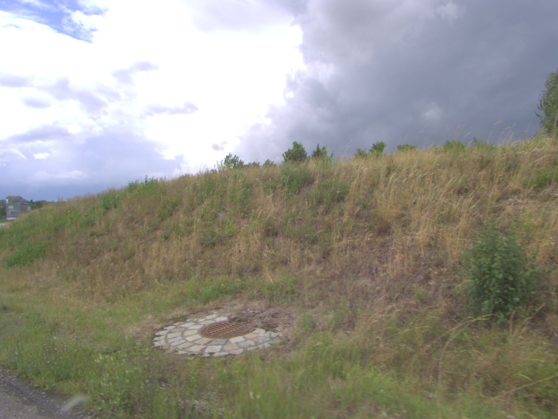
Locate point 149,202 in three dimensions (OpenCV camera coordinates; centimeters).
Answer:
(-474, -24, 1381)

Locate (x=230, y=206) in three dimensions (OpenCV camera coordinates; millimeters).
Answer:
(-1376, -91, 10488)

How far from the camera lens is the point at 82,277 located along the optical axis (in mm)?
10556

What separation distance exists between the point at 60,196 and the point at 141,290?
19.6 m

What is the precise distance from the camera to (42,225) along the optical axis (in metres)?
19.0

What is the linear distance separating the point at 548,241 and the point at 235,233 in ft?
21.0

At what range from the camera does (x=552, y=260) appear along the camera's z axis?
4940 millimetres

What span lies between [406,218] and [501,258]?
2.78 metres

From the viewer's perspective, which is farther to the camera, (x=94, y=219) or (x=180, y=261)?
(x=94, y=219)

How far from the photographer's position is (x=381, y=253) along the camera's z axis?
21.2ft

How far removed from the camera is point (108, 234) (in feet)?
43.3

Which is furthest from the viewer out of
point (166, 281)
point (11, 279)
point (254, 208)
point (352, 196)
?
point (11, 279)

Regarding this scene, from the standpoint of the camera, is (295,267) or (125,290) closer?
(295,267)

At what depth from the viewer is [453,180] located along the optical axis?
7.39 metres

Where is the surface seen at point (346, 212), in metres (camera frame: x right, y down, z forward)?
(1.50, 0.07, 7.96)

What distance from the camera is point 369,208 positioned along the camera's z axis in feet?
25.8

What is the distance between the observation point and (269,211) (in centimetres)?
906

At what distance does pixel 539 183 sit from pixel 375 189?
3211 millimetres

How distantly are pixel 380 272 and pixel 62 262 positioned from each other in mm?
10936

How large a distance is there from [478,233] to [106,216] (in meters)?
13.8

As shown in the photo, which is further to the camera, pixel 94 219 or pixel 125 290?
pixel 94 219

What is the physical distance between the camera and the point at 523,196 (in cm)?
626

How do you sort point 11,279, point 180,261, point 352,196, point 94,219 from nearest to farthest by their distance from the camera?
point 352,196, point 180,261, point 11,279, point 94,219
